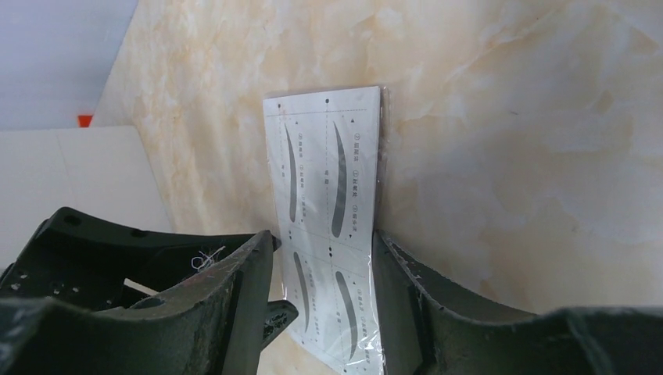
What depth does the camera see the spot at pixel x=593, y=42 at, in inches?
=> 3.3 inches.
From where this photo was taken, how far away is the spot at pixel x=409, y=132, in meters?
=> 0.130 meters.
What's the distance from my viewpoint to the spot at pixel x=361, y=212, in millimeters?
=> 155 millimeters.
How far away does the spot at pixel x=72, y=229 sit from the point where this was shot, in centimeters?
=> 17.5 centimeters.
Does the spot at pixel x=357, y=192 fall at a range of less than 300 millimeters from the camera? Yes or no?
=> Yes.
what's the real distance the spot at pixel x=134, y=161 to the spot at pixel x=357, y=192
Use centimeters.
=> 33.0 centimeters.
